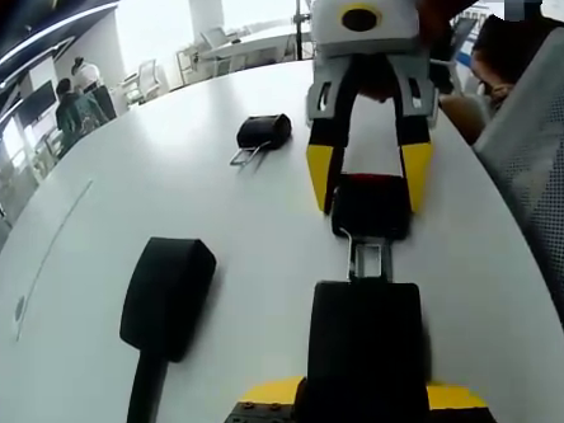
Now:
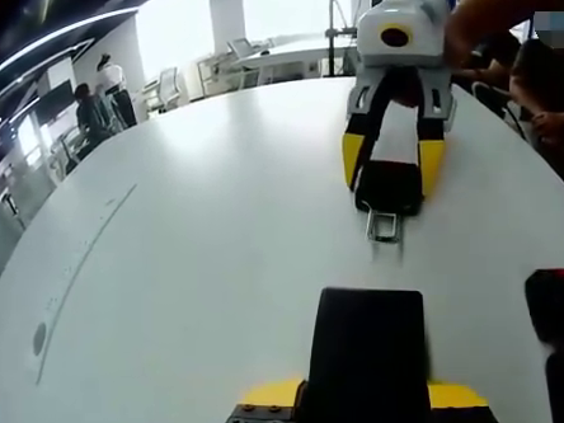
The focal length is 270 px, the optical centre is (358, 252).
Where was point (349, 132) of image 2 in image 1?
moved
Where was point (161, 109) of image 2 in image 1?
[141, 101]
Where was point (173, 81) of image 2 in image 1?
[152, 73]
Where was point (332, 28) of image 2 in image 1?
[298, 14]
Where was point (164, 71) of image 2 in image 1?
[143, 64]
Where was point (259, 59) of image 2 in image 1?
[231, 47]
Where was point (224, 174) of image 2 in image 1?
[141, 162]
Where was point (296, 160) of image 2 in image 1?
[191, 144]
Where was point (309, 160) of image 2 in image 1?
[200, 143]
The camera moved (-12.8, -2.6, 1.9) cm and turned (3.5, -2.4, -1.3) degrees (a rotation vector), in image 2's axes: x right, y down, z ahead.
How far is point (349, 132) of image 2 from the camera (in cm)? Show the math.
Match in image 1: it moved, so can't triangulate
Estimated depth ~ 22.1 cm
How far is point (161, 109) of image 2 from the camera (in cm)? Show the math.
Match in image 1: (141, 101)
Lens distortion: too large to triangulate
Estimated depth ~ 275.9 cm
